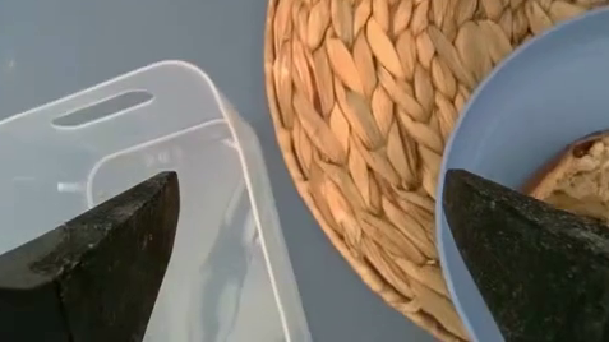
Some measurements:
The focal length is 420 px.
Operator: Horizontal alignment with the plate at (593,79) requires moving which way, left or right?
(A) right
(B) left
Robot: (A) right
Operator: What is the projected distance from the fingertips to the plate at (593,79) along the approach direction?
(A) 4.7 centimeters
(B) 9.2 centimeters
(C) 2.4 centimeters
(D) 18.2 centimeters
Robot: (B) 9.2 centimeters
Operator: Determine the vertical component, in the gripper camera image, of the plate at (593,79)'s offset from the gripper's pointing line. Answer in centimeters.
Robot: up: 0.5 centimeters
